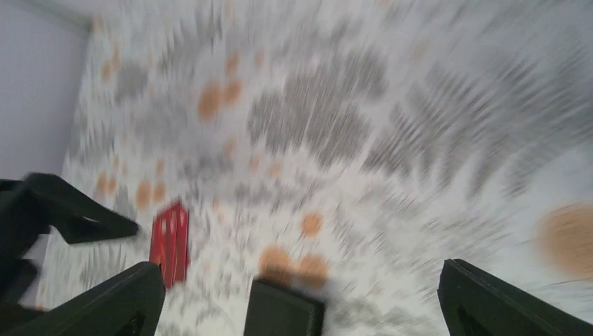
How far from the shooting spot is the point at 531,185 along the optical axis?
17.5 centimetres

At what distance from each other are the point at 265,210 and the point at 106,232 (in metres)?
0.132

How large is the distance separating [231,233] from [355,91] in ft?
0.613

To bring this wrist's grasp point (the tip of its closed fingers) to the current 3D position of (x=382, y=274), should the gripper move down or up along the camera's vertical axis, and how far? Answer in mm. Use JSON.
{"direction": "down", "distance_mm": 41}

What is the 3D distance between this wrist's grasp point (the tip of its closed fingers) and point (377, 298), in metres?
0.145

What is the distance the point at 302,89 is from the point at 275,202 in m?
0.111

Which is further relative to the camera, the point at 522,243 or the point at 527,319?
the point at 522,243

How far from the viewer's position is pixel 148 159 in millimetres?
434

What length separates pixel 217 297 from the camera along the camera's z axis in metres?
0.308

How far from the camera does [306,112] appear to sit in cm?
28.1

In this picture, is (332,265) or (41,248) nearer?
(332,265)

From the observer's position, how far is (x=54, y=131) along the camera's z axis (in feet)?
2.141

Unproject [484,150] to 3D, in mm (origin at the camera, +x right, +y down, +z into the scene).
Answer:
(121, -13, 192)

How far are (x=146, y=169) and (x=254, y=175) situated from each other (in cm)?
21.6

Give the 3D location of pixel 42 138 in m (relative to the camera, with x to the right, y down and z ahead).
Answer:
(-0.548, -0.070, 0.637)

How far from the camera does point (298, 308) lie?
0.748 feet

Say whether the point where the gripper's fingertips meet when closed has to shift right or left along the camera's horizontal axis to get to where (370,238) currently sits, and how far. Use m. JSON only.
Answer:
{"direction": "right", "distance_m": 0.053}

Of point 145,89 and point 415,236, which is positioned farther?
point 145,89

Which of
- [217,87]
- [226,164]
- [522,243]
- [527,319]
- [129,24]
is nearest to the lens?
[527,319]

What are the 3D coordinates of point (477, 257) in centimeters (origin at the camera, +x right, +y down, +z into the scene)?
(11.2, 5.4, 18.5)

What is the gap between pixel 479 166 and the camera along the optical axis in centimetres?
19.3

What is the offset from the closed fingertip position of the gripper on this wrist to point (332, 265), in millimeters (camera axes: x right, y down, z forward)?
(26, 42, 145)

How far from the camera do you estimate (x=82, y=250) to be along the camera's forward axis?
51.1cm

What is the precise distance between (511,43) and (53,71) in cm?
82.7

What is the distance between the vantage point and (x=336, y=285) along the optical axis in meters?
0.236

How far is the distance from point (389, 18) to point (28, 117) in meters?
0.736

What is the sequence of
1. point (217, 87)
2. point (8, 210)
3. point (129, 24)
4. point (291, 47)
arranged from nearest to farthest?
point (8, 210) < point (291, 47) < point (217, 87) < point (129, 24)
